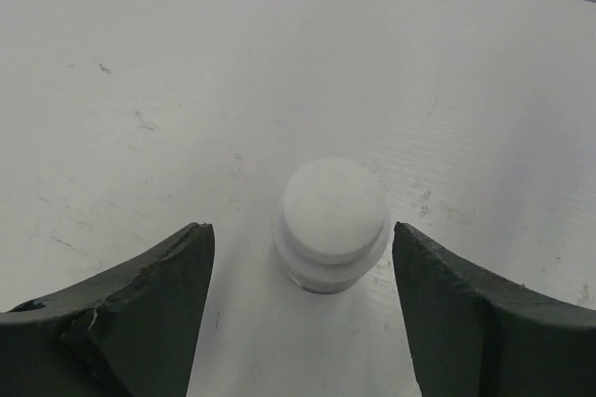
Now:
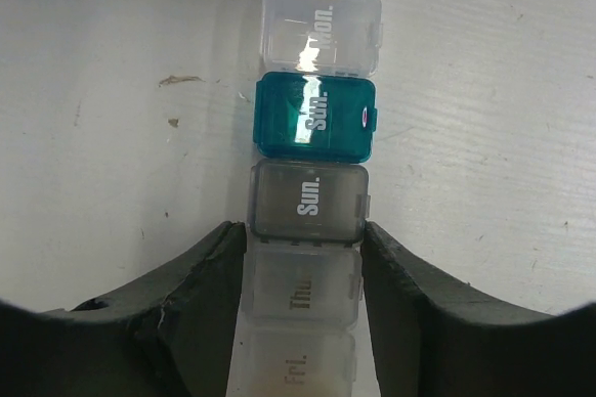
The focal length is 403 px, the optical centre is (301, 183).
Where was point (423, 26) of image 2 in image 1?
out of view
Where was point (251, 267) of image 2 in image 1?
moved
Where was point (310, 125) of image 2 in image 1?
out of view
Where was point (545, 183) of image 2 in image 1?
out of view
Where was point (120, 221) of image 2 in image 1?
out of view
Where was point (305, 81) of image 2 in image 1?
out of view
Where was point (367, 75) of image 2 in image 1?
out of view
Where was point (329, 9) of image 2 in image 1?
out of view
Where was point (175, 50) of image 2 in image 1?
out of view
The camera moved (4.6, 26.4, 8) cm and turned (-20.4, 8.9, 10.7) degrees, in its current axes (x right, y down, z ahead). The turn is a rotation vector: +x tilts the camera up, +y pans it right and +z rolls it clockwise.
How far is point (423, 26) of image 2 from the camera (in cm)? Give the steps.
In image 1: out of view, so can't triangulate
Estimated depth ≈ 15.6 cm
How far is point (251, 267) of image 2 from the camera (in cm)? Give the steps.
In image 1: it moved, so can't triangulate
Estimated depth ≈ 13.6 cm
